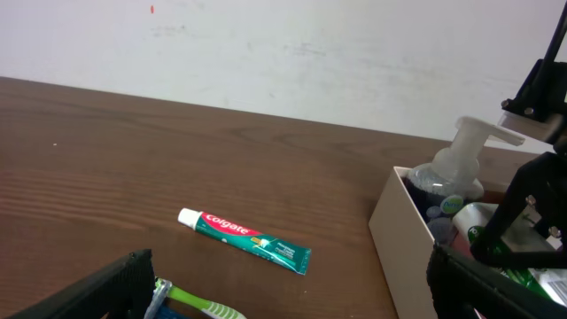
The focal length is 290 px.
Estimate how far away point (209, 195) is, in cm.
36.8
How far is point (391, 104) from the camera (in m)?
0.613
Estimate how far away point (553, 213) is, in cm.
16.6
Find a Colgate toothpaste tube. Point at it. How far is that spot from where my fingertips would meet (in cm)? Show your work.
Where the fingertips would meet: pixel (282, 262), depth ≈ 9.5 cm
Colgate toothpaste tube: pixel (260, 244), depth ≈ 29.8 cm
Ahead = object depth - fingertip depth = 29.8 - 9.5 = 20.3 cm
Right of the fingertips ≈ -2.5 cm
Down from the fingertips ≈ 5.3 cm
Straight-line distance = √(ahead² + right² + down²) = √(20.3² + (-2.5)² + 5.3²) = 21.1 cm
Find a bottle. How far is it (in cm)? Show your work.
Position in the image: (444, 186)
Edge pixels: (434, 157), (483, 192)
Size in the image = √((483 - 434)² + (192 - 157)²) = 60 px
Actual size ≈ 6.2 cm
Distance = focal length · actual size / size in the image = 290 · 6.2 / 60 = 30.0 cm
